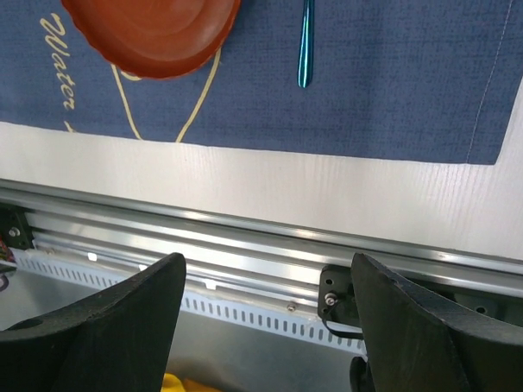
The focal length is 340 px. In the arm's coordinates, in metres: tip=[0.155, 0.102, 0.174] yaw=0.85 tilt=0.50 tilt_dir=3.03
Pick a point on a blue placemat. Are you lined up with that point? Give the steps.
Blue placemat: pixel (417, 78)
Going straight down, the gripper lands at: (327, 152)
Offset right in the picture ≈ 0.061 m
Offset up in the picture ≈ 0.063 m
Picture right, in the arm's axes = (cos(yaw), sin(yaw)) = (cos(0.85), sin(0.85)) = (0.660, 0.751)
Picture up, in the arm's axes = (-sin(yaw), cos(yaw)) = (-0.751, 0.660)
Move = offset right × picture right + offset up × picture up = 0.061 × (0.660, 0.751) + 0.063 × (-0.751, 0.660) = (-0.007, 0.087) m
New position = tip + move = (0.155, 0.102) + (-0.007, 0.087) = (0.148, 0.189) m
Distance to move = √((-0.007)² + 0.087²) = 0.087 m
Lined up (within 0.02 m)? 0.087 ≥ 0.02, so no
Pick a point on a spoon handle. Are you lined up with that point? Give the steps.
Spoon handle: pixel (307, 30)
Going straight down, the gripper lands at: (327, 152)
Offset right in the picture ≈ -0.022 m
Offset up in the picture ≈ 0.091 m
Picture right, in the arm's axes = (cos(yaw), sin(yaw)) = (cos(0.85), sin(0.85)) = (0.660, 0.751)
Picture up, in the arm's axes = (-sin(yaw), cos(yaw)) = (-0.751, 0.660)
Move = offset right × picture right + offset up × picture up = -0.022 × (0.660, 0.751) + 0.091 × (-0.751, 0.660) = (-0.083, 0.044) m
New position = tip + move = (0.155, 0.102) + (-0.083, 0.044) = (0.072, 0.146) m
Distance to move = √((-0.083)² + 0.044²) = 0.094 m
Lined up (within 0.02 m)? 0.094 ≥ 0.02, so no
